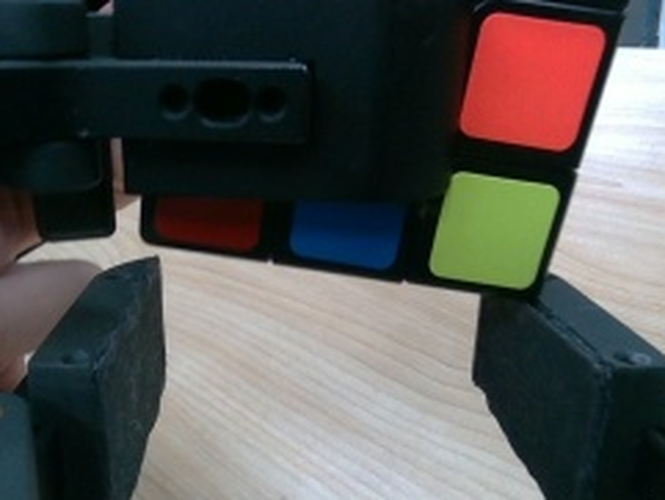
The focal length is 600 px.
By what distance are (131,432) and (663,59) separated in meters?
0.47

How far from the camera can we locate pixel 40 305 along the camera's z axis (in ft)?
0.34

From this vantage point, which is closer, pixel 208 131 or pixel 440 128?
pixel 208 131

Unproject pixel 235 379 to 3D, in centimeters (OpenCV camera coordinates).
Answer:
(-4.4, 5.9, 26.8)

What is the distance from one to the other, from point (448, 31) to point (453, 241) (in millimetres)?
27

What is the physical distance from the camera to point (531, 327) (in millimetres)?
99

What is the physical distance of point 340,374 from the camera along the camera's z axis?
0.26m

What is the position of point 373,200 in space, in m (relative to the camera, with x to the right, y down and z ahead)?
(0.004, -0.005, 0.067)

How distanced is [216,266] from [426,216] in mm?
273

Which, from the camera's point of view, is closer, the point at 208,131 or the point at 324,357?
the point at 208,131

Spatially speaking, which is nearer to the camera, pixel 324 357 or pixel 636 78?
pixel 324 357

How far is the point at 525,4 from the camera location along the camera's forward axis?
0.07 metres

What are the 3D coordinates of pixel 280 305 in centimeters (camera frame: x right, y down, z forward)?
(-2.7, 2.8, 30.5)

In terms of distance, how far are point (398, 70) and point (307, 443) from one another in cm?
19.6

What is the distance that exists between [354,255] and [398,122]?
0.076 feet

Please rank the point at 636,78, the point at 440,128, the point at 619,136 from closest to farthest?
1. the point at 440,128
2. the point at 619,136
3. the point at 636,78

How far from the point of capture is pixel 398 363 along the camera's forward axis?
26.0 centimetres

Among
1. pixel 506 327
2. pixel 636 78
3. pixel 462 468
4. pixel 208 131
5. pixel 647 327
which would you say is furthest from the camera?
pixel 636 78

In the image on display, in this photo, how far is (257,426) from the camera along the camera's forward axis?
24.4 centimetres

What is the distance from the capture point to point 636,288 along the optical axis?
10.64 inches

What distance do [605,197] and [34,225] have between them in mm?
292

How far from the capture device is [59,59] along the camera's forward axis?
0.162 ft

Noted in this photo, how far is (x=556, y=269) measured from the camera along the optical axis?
28.9 cm
